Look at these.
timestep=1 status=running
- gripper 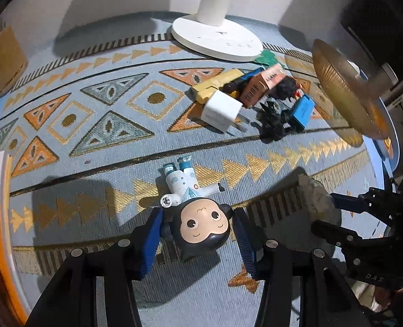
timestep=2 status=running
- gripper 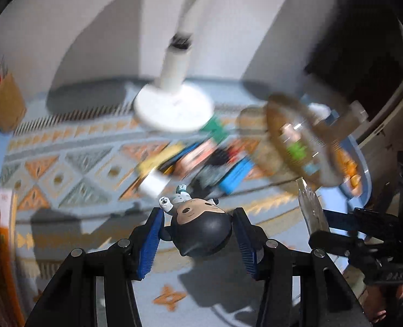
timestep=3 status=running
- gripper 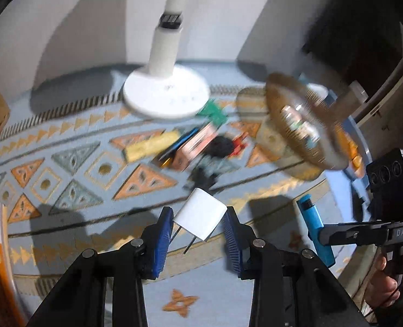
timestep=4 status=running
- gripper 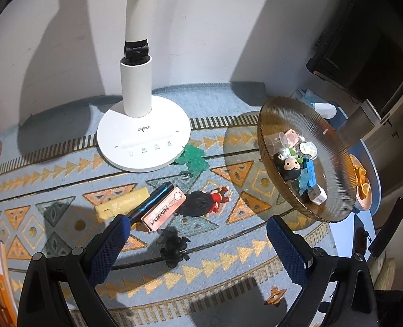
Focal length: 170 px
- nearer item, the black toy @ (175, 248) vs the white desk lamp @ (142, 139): the black toy
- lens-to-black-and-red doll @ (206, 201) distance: 21.1 cm
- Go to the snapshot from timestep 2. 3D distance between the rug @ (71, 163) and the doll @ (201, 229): 24.1 cm
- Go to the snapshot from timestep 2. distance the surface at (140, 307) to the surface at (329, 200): 46.7 cm
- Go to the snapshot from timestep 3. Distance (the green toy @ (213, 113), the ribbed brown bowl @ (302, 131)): 22.2 cm
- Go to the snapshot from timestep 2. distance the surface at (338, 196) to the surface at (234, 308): 41.3 cm
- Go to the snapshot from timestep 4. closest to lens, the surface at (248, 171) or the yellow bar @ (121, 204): the yellow bar @ (121, 204)
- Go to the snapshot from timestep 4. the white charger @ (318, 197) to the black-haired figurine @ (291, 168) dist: 7.9 cm
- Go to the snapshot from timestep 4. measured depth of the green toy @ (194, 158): 25.0 cm
